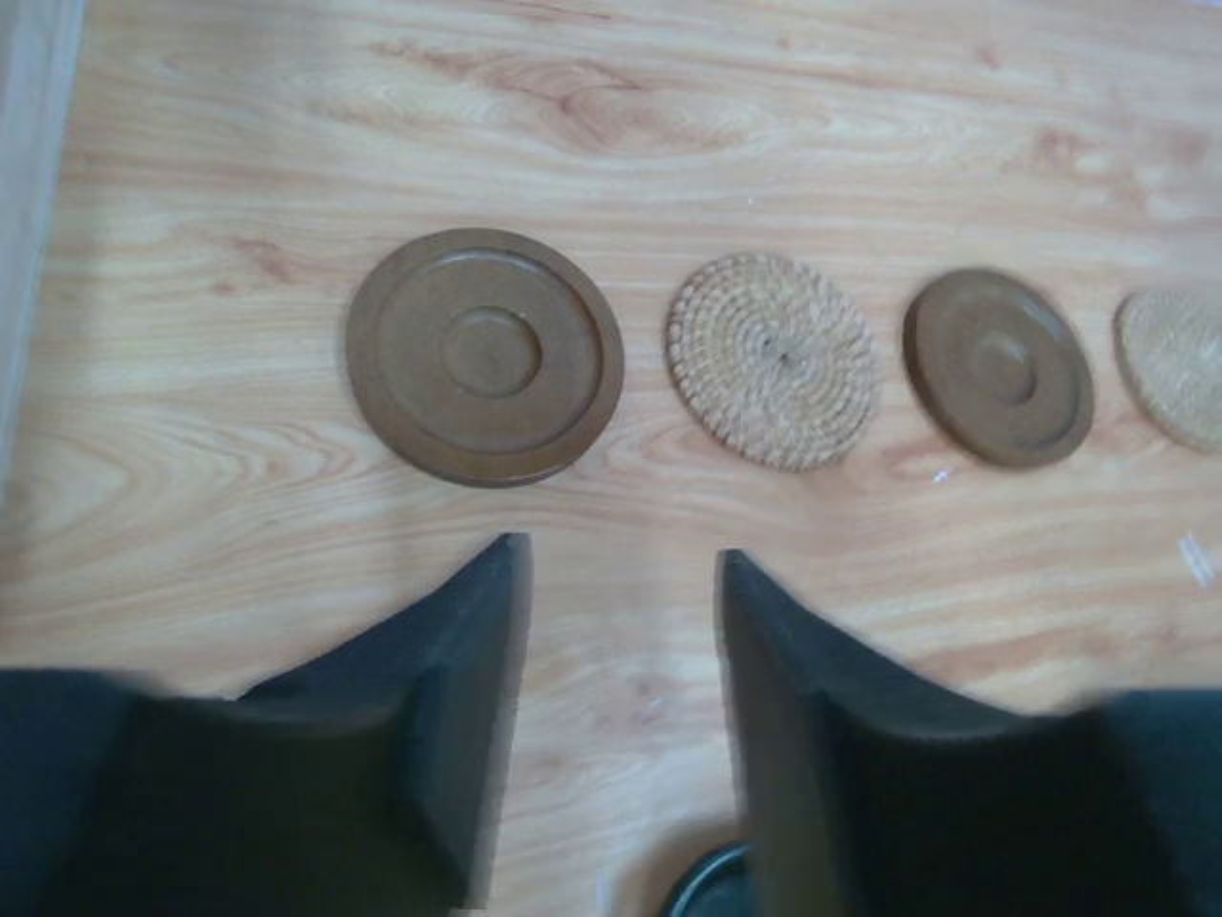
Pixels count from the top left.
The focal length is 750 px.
What distance separates the woven coaster at (772, 360) from the camera, in cm?

The woven coaster at (772, 360) sits about 33.8 cm away.

I need the width of the woven coaster at (772, 360). Report lengths in cm.

Approximately 10.6 cm.

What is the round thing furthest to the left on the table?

A brown wooden coaster

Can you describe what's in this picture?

Brown round coasters and woven ones lie in a row on a light wood-grain surface, with two dark gripper fingers in front and part of a dark round object at the bottom edge.

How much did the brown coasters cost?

I can't tell what they cost from a photo.

